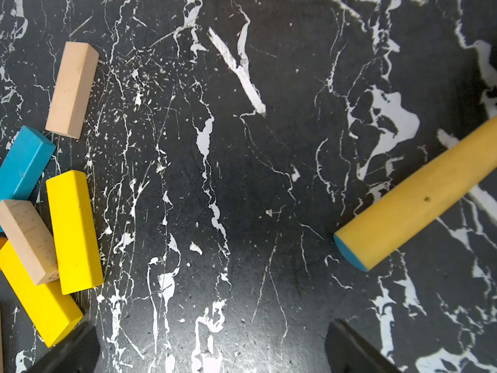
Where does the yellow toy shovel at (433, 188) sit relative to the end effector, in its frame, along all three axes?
I'd say 11.1 cm to the right, 3.8 cm up and 4.7 cm forward.
